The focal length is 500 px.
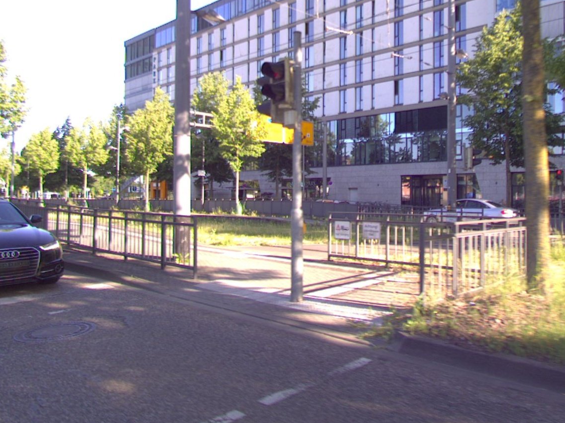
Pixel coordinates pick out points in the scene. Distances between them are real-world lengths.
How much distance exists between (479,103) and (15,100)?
944 inches

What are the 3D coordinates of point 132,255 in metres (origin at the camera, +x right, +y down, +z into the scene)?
(-2.82, 0.81, 9.92)

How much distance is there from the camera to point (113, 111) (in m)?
63.9

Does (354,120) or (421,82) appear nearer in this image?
(421,82)

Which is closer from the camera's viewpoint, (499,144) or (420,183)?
(499,144)

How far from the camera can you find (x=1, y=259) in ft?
27.9

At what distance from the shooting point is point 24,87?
64.2ft

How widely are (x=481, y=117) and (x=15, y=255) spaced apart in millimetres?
25377

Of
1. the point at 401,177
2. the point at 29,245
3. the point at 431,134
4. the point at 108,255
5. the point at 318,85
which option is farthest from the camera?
the point at 318,85

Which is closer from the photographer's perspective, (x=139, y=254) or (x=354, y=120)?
(x=139, y=254)

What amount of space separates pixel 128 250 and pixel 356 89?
145ft

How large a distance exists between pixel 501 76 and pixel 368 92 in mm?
24473

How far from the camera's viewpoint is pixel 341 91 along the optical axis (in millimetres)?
53879

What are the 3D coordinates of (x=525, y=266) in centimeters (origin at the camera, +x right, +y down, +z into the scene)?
(344, 76, 674)

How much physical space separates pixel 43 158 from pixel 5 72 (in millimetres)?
30366

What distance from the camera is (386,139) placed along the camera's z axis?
4981cm

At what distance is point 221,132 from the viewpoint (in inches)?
1838

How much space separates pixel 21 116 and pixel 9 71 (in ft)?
6.13

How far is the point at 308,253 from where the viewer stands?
11.0 m

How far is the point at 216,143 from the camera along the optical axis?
4733 centimetres

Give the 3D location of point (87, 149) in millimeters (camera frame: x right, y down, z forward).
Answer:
(-15216, -4814, 40797)

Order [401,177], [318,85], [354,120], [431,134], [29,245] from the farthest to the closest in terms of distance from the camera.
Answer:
[318,85] > [354,120] > [401,177] > [431,134] > [29,245]

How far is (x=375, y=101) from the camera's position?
165 ft
